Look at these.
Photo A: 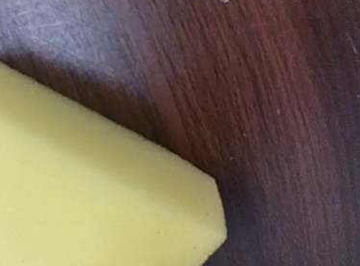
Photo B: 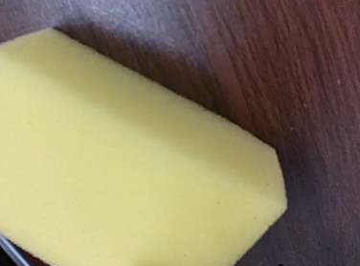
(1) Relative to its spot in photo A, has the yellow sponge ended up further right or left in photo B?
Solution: right
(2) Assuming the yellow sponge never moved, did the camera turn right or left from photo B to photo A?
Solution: right
